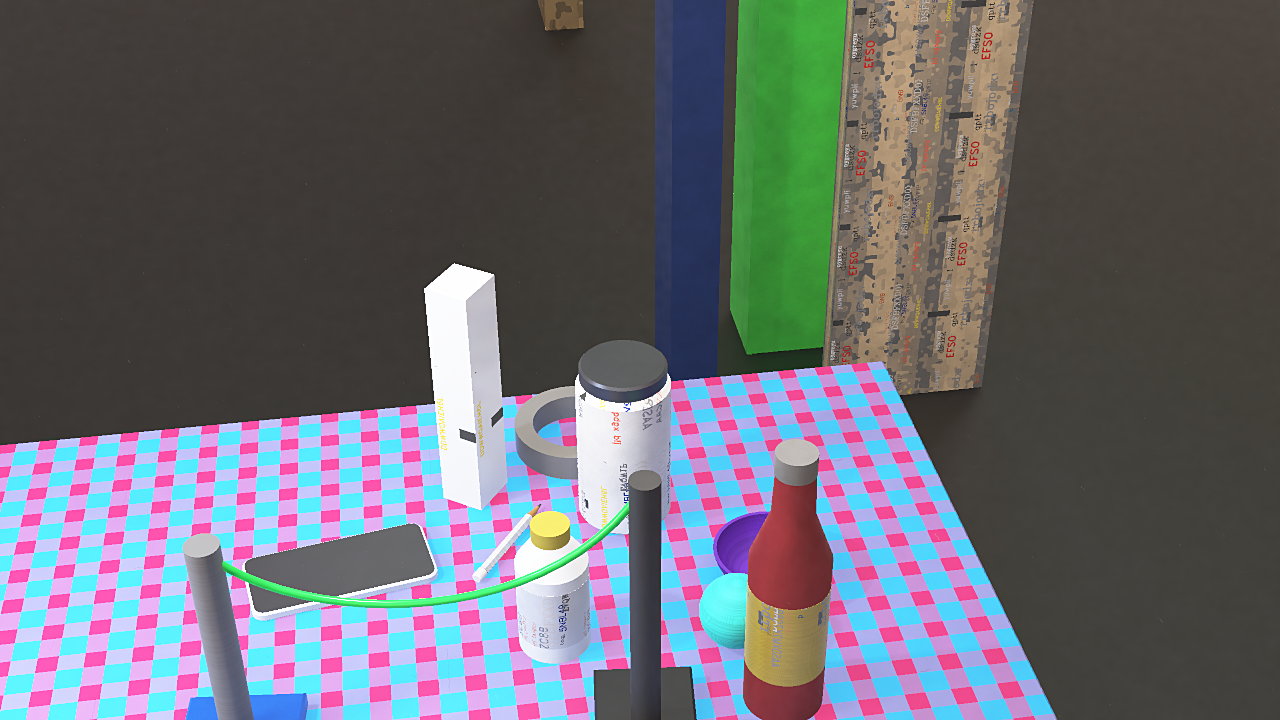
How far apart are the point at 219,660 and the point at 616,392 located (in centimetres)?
37.1

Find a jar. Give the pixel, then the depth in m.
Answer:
(621,427), 1.351 m

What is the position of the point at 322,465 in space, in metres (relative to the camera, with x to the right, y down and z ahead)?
(-0.283, 0.094, 1.502)

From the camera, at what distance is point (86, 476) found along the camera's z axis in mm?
1491

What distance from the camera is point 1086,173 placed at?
3707mm

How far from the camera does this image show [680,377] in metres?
2.834

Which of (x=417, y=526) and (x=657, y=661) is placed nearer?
(x=657, y=661)

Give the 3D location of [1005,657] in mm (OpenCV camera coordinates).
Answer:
(282, 230, 1300)

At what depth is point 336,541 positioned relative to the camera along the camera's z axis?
1.404 m

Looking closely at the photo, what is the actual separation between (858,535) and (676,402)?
24.4cm

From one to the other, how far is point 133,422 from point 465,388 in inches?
69.31

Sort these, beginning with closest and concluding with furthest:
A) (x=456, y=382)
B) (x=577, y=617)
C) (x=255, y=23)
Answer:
(x=577, y=617) → (x=456, y=382) → (x=255, y=23)

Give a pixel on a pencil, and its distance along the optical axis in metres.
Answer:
[504,546], 1.398 metres

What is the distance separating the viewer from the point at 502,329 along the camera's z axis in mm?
3207

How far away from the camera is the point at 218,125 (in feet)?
12.875

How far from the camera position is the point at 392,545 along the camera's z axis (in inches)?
55.11

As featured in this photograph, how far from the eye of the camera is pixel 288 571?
4.507 feet

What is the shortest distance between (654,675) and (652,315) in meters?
2.078

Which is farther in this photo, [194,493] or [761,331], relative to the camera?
[761,331]
